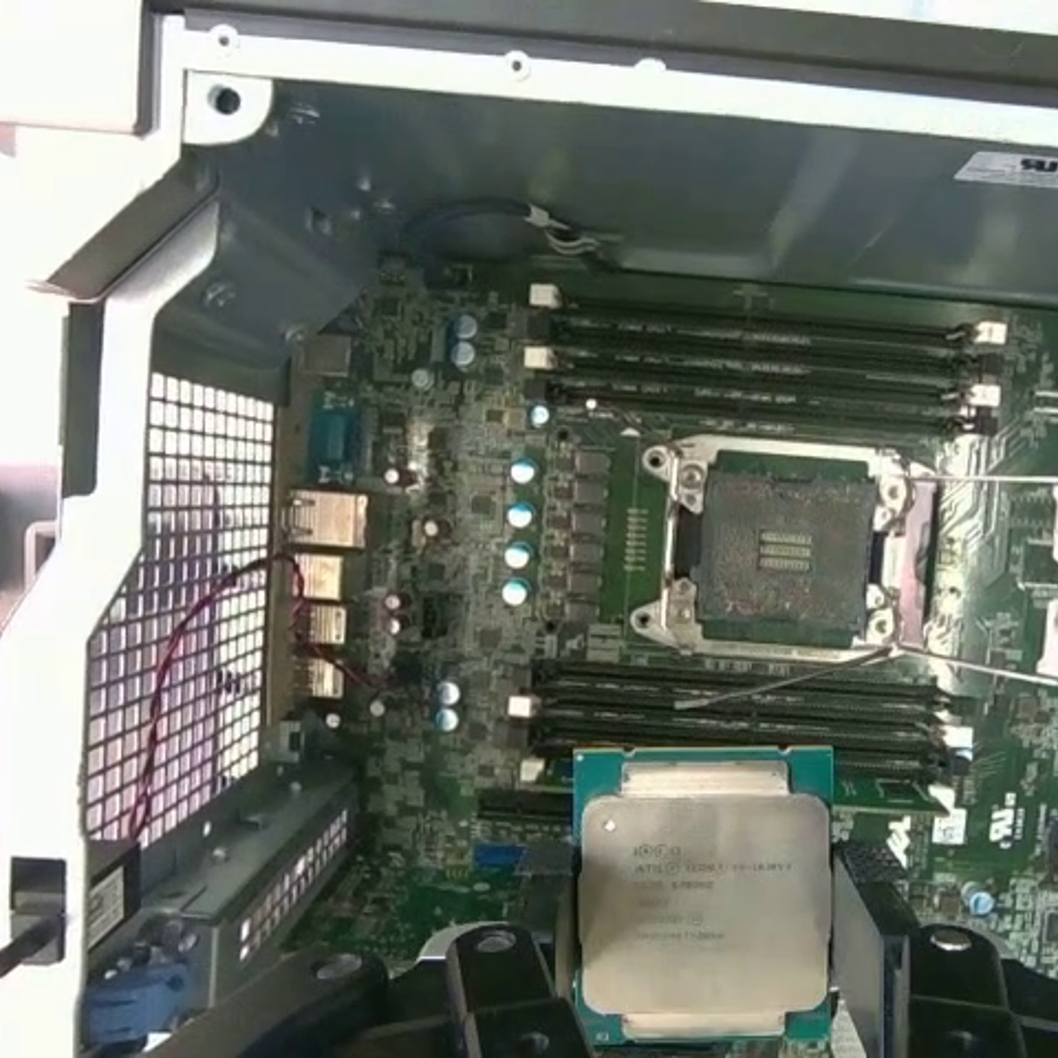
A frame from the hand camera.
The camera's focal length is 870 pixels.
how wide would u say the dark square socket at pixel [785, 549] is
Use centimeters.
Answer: 5.9 centimeters
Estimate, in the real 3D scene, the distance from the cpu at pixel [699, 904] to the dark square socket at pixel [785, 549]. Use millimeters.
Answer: 175 millimeters
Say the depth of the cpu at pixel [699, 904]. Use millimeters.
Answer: 144 millimeters
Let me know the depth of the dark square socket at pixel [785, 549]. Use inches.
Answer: 12.0 inches
